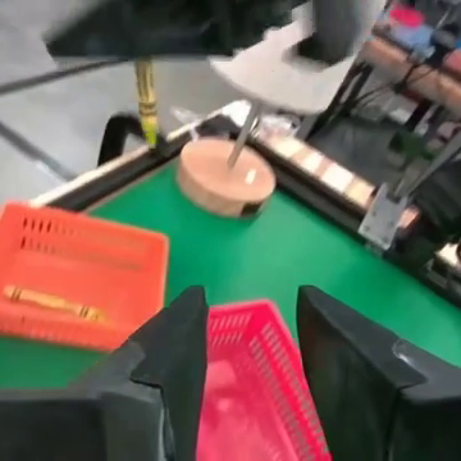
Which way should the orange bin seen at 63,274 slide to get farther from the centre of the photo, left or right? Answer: left
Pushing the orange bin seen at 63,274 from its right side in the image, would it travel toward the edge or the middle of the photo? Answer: the edge
